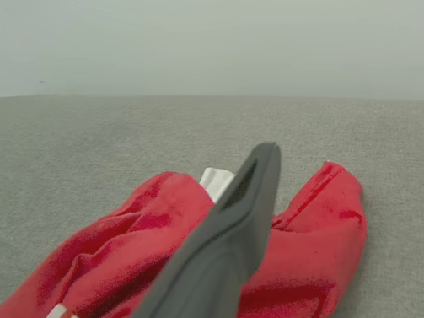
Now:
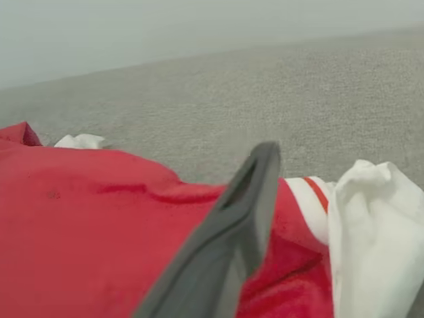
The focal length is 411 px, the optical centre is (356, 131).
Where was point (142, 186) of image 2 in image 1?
hidden
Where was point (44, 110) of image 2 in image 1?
[133, 131]
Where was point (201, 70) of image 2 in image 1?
[279, 116]
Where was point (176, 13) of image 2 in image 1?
[253, 50]
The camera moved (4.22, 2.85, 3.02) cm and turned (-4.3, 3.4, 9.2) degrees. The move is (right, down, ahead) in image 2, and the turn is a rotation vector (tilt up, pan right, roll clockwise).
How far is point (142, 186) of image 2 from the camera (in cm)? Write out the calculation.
Same point in image 1: hidden, so can't triangulate
Depth ~ 22.2 cm
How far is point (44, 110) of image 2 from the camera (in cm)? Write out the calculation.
Same point in image 1: (133, 131)
Lens distortion: too large to triangulate
Depth ~ 39.7 cm
